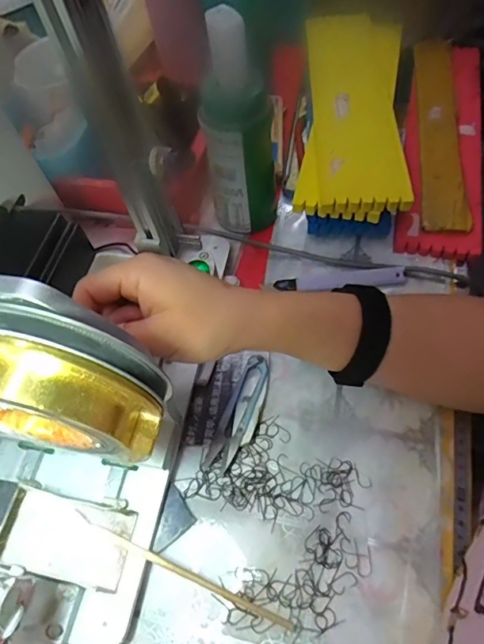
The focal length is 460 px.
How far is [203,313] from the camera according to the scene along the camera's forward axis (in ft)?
0.904

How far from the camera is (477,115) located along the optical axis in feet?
1.596

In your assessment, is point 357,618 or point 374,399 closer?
point 357,618

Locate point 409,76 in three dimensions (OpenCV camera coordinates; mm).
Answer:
(193, -283, 522)

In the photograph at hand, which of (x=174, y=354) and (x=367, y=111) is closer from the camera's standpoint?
(x=174, y=354)

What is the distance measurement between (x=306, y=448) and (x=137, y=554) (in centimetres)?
14.4

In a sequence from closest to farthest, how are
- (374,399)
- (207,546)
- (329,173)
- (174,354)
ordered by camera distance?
1. (174,354)
2. (207,546)
3. (374,399)
4. (329,173)

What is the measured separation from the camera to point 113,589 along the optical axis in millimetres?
307

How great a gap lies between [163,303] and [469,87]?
0.464 metres

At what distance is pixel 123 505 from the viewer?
334mm

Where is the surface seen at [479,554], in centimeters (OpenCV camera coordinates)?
(15.0, 14.7, 28.7)

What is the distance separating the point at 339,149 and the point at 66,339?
33.1cm

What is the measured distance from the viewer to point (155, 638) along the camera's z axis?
310mm

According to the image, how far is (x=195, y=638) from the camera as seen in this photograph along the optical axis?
1.001ft

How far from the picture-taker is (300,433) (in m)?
0.371

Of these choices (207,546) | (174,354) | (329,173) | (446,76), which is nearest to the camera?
(174,354)

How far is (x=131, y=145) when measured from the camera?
33.6 cm

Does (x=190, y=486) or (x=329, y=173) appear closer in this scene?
(x=190, y=486)

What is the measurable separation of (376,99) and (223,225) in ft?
0.659

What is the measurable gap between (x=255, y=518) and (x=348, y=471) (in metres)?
0.079

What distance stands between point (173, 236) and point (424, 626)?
1.199ft

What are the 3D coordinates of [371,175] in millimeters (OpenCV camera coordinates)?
(114, -130, 401)

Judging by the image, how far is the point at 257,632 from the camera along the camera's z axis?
303mm
